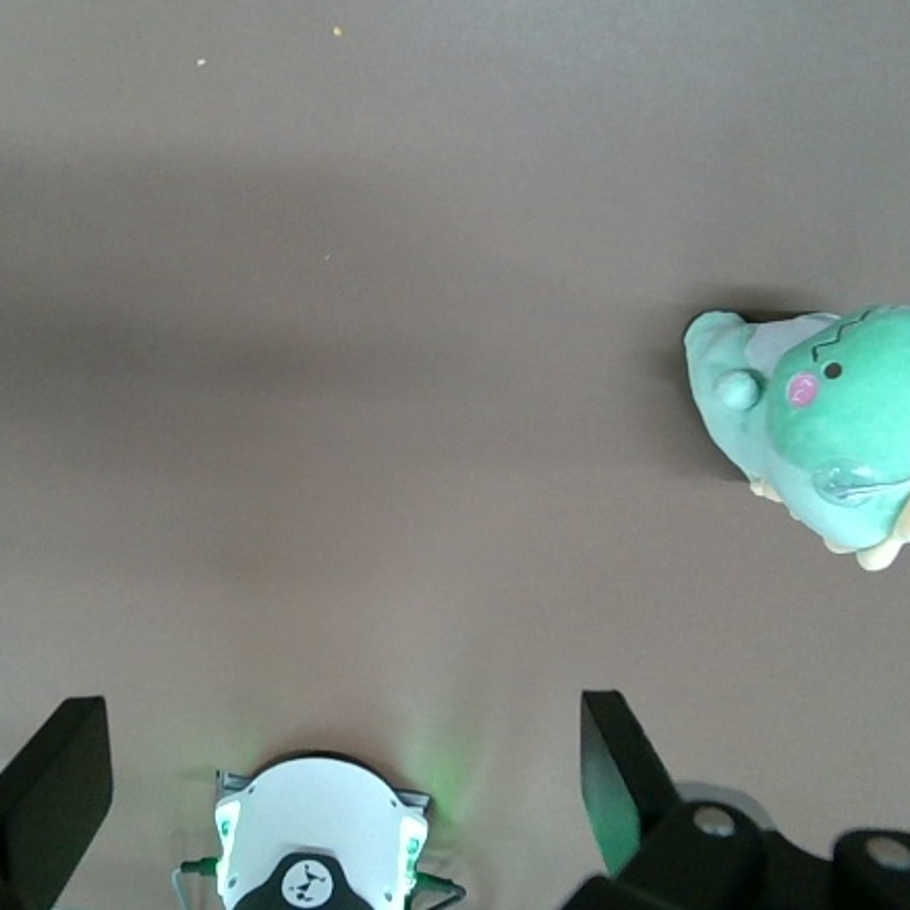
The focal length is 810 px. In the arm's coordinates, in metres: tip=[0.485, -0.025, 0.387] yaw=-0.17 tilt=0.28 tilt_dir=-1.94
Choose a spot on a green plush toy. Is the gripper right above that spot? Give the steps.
Green plush toy: at (857, 417)
Going straight down, the gripper lands at: (409, 280)
Error right in the image ≈ 0.216 m
Error up in the image ≈ -0.028 m
Image right, in the arm's axes = (cos(yaw), sin(yaw)) = (cos(-0.17), sin(-0.17)) = (0.986, -0.169)
Image up, in the arm's axes = (-sin(yaw), cos(yaw)) = (0.169, 0.986)
Move = error right * image right + error up * image up = 0.216 * (0.986, -0.169) + (-0.028) * (0.169, 0.986) = (0.208, -0.064) m
Goal = tip + move = (0.485, -0.025) + (0.208, -0.064) = (0.693, -0.089) m
Length of the move = sqrt(0.208^2 + (-0.064)^2) = 0.218 m
Lined up (within 0.02 m)? 0.218 >= 0.02, so no
